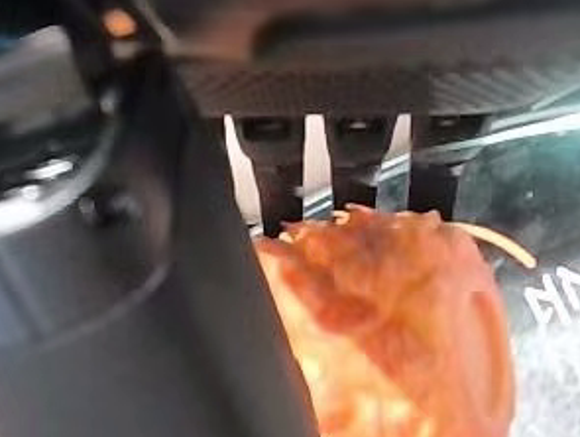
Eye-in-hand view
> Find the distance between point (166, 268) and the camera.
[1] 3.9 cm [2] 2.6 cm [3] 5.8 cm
3
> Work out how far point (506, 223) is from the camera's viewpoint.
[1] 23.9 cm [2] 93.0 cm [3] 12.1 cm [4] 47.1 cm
1
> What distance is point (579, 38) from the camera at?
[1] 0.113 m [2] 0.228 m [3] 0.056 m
3
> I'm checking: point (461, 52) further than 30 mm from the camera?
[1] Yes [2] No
1
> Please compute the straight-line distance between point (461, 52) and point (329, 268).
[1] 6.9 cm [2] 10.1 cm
1
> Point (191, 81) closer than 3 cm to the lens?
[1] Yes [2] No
2
